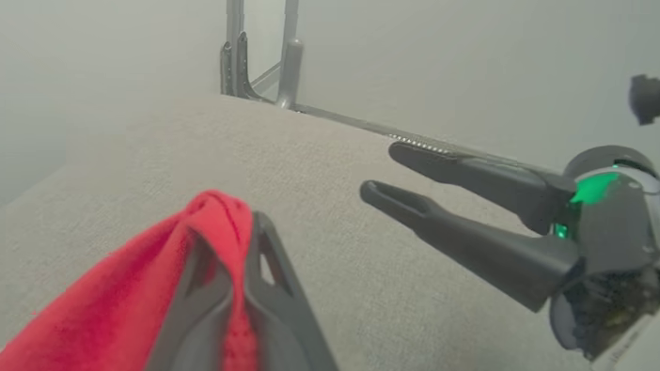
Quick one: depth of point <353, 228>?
44.1cm
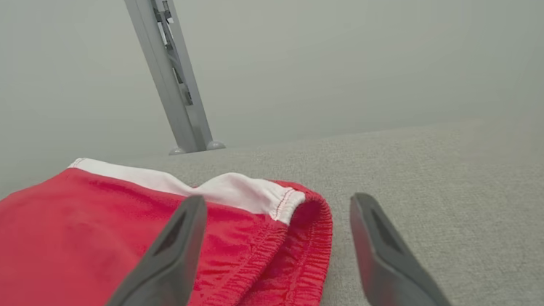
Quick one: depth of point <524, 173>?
27.3cm
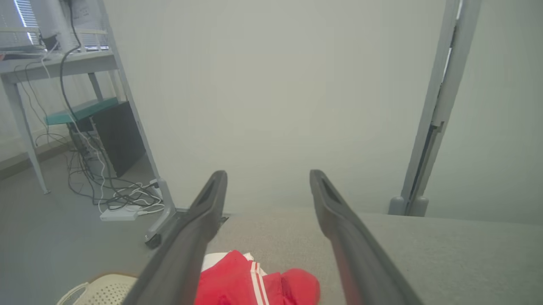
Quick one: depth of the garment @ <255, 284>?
28.1cm
